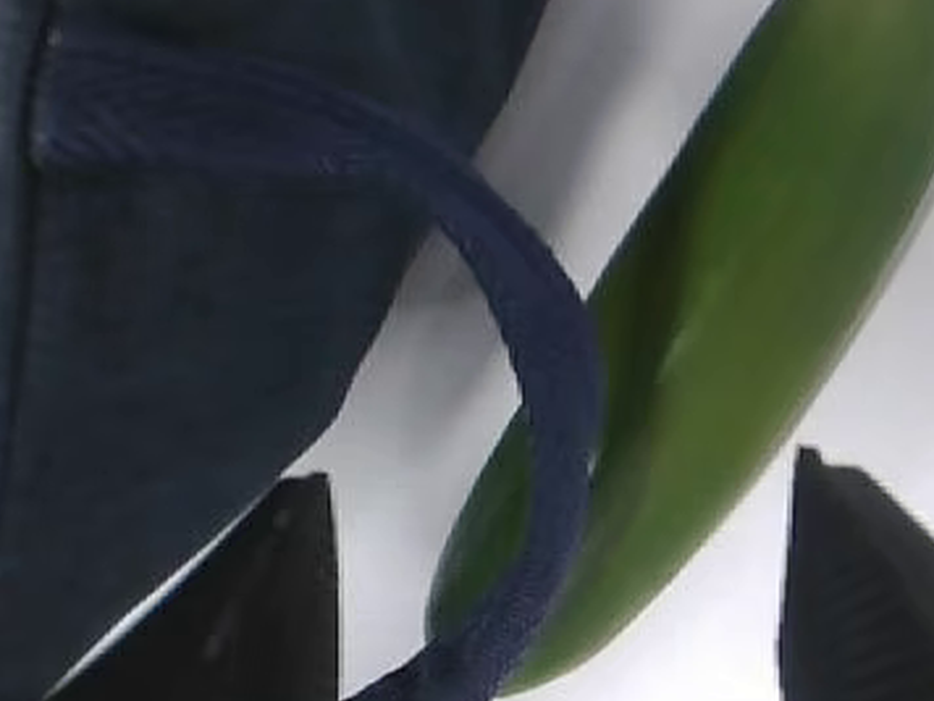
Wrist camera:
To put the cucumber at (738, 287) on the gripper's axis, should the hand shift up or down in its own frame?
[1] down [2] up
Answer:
1
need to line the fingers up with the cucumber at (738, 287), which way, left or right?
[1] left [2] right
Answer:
2
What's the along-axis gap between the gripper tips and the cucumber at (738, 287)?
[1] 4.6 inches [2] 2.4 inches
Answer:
1
